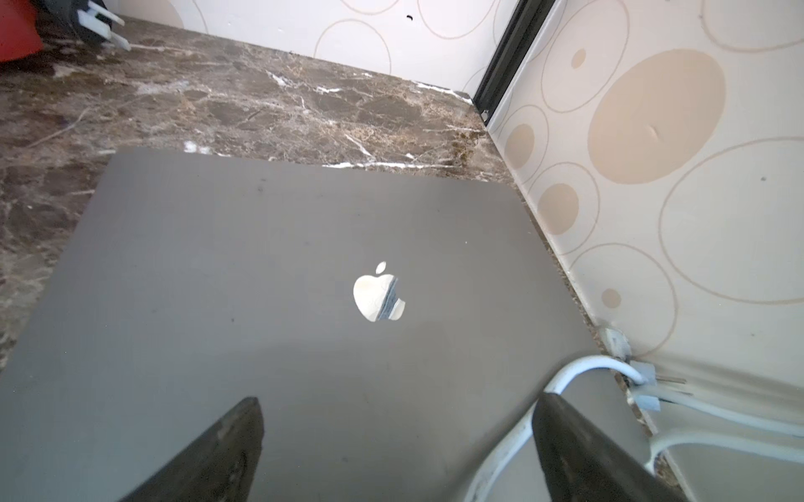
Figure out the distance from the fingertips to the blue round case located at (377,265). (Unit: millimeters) I can't spot any blue round case.
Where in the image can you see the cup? I can't tell, because I don't see any cup.
